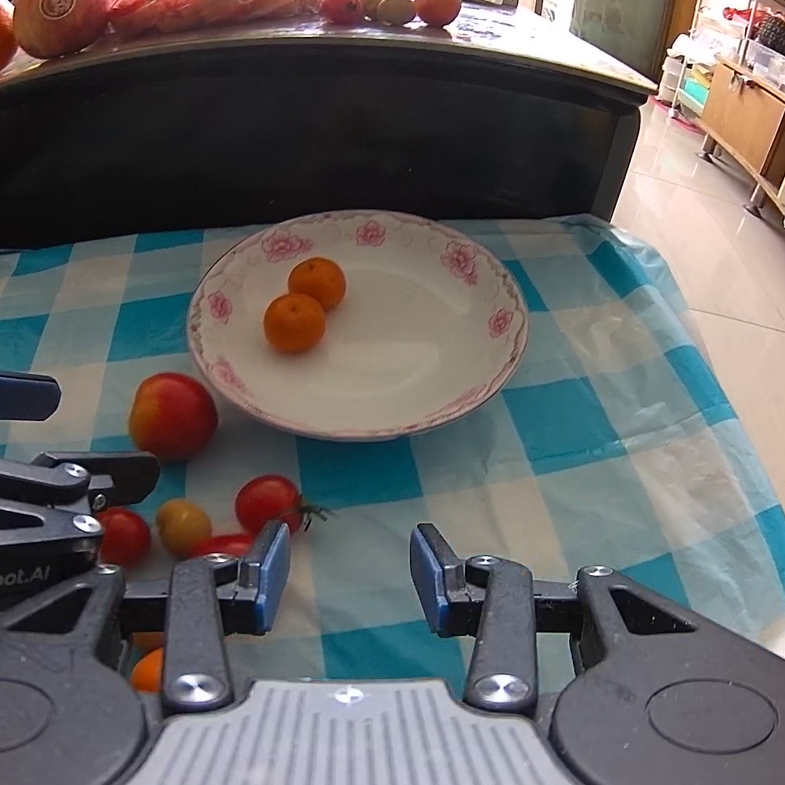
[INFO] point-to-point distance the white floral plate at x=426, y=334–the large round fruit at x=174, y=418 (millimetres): 143
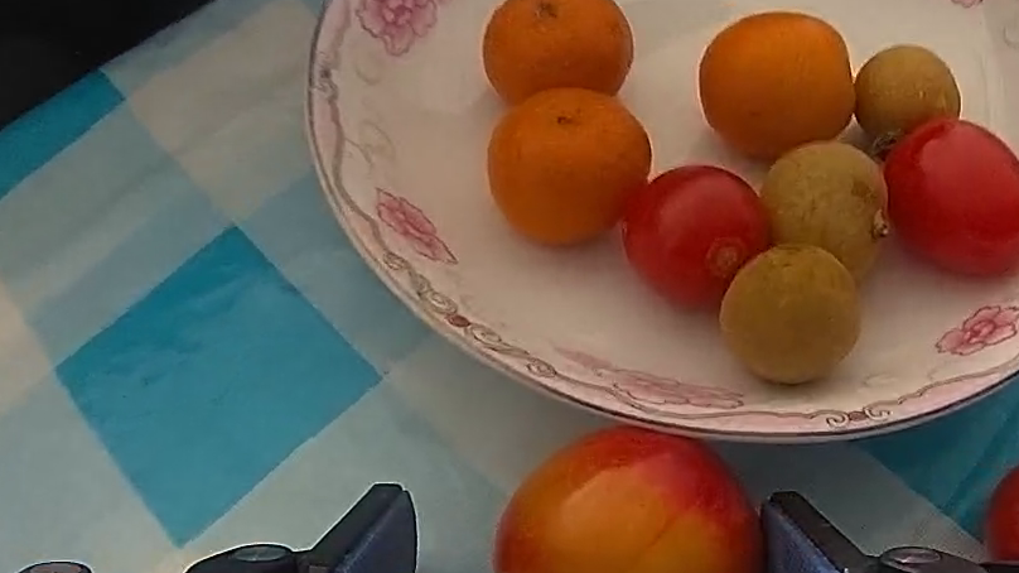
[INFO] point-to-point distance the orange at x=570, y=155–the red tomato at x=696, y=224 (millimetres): 28
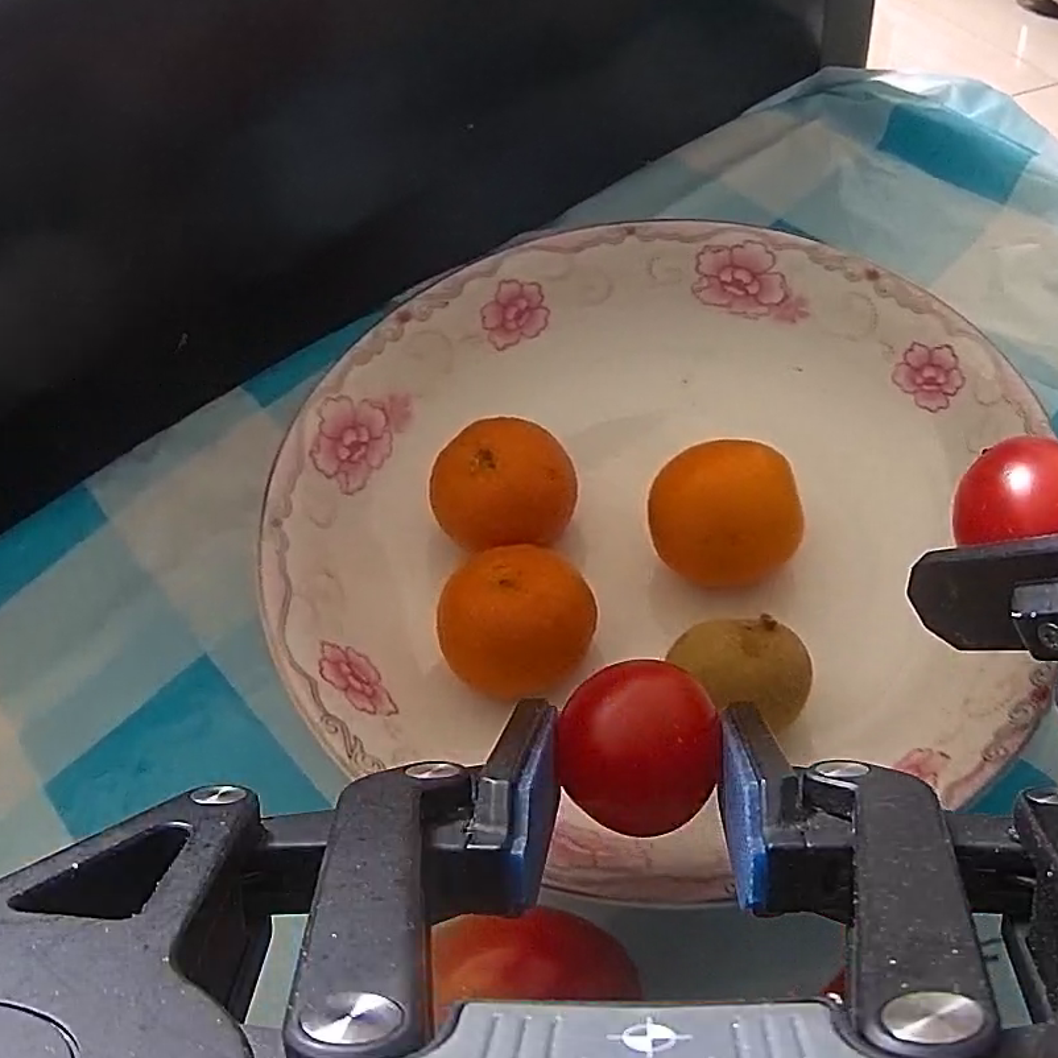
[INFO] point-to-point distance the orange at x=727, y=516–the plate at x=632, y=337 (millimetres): 76
